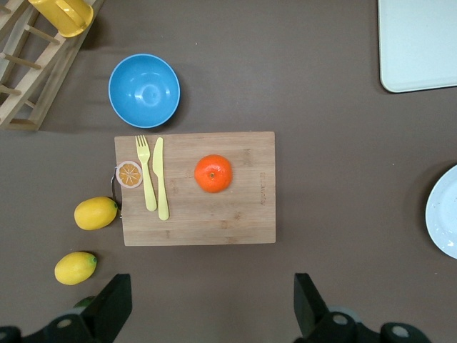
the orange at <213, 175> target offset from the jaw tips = 2.3 centimeters left, 2.9 centimeters up, 36.0 centimeters forward
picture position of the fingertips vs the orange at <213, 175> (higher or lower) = lower
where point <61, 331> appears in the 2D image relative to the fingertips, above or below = below
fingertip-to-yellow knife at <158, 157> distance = 43.7 centimeters
